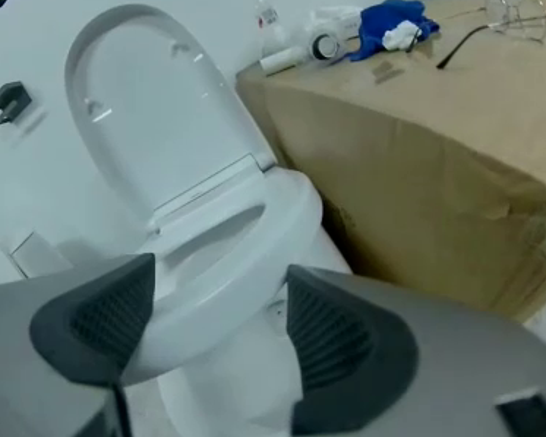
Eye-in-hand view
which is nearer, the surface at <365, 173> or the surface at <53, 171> The surface at <365, 173>.
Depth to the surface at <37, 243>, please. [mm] 622 mm.
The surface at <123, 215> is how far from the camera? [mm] 822 mm.
